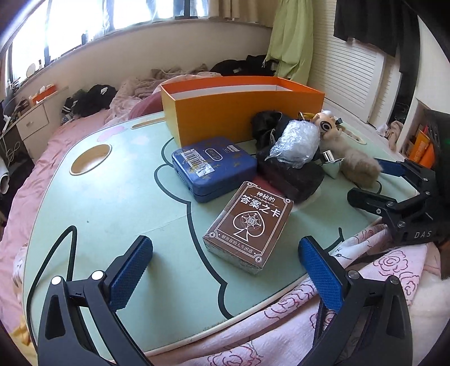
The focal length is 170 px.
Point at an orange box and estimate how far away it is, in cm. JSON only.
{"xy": [205, 108], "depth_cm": 16.9}
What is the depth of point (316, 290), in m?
0.083
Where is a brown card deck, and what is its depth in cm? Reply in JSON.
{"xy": [244, 234], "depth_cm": 10.3}
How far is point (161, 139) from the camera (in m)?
0.235
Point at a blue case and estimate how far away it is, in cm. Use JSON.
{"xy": [214, 167], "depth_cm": 15.1}
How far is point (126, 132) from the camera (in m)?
0.256
